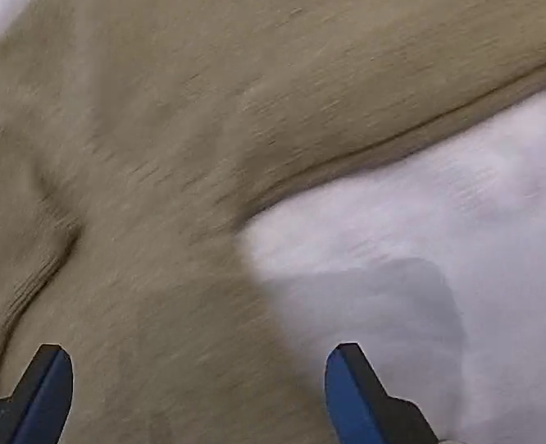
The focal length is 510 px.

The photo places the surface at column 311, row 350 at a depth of 13.7 centimetres.
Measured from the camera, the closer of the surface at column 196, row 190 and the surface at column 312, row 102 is the surface at column 312, row 102.
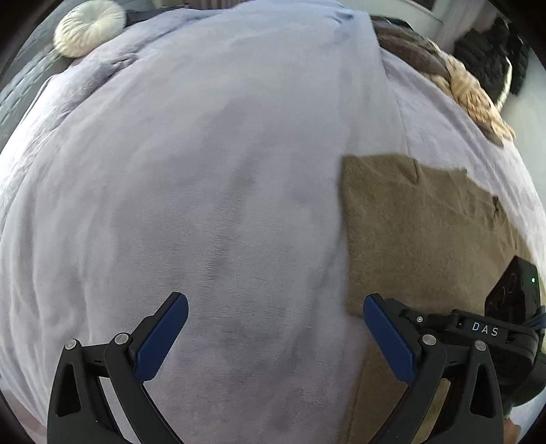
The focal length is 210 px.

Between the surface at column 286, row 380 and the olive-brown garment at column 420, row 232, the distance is 18.3 centimetres.
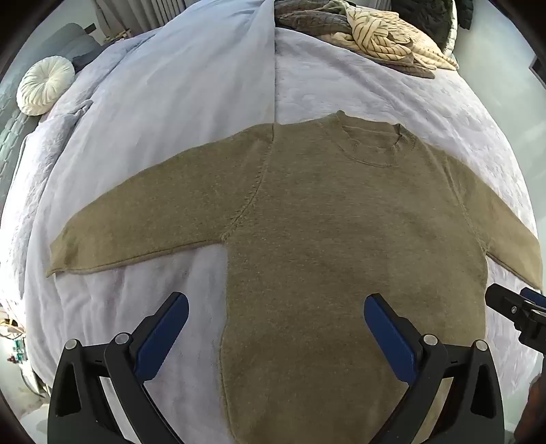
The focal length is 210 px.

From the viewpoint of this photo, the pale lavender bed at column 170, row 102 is 31.6 centimetres away.
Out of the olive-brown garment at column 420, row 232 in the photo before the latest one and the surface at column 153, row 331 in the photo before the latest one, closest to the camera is the surface at column 153, row 331 in the photo before the latest one.
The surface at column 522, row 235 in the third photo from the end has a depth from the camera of 10.3 centimetres.
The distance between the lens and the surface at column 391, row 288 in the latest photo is 22.7 centimetres.
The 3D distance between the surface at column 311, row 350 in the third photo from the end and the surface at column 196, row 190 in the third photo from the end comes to 6.5 centimetres.
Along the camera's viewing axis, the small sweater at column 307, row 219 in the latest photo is 26.0 centimetres out.
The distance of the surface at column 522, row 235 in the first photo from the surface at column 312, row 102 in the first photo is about 6.7 centimetres.
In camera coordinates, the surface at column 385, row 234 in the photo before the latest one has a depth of 17.3 centimetres.
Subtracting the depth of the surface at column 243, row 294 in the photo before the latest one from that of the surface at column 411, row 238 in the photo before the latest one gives 3.2 centimetres.
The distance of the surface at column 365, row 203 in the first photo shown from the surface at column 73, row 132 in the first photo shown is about 13.8 centimetres.
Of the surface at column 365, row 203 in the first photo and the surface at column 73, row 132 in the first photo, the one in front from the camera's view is the surface at column 365, row 203 in the first photo.
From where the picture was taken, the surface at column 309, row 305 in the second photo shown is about 14.6 centimetres away.
